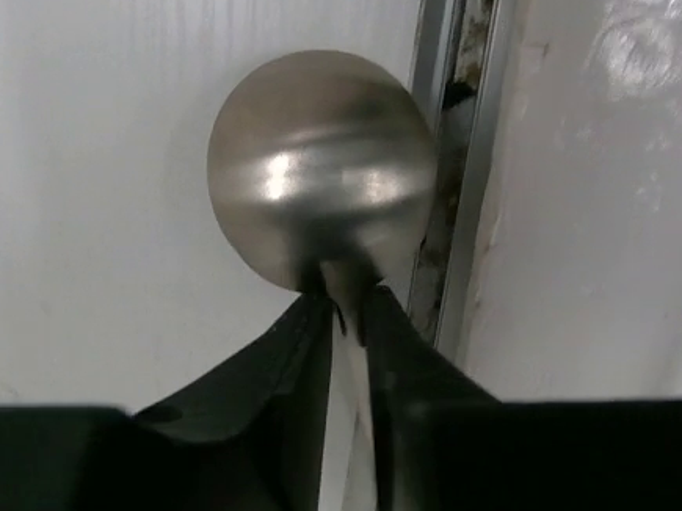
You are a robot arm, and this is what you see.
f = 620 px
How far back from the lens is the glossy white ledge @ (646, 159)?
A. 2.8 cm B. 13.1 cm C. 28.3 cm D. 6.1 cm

B

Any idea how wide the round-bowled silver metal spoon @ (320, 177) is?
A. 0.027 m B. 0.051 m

B

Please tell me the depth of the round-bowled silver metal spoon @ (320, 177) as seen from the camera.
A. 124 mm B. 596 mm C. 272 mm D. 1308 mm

A

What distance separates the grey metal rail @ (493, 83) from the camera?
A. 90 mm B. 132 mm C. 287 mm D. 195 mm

B

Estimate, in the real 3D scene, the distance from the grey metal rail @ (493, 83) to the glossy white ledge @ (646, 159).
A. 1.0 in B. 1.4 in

B

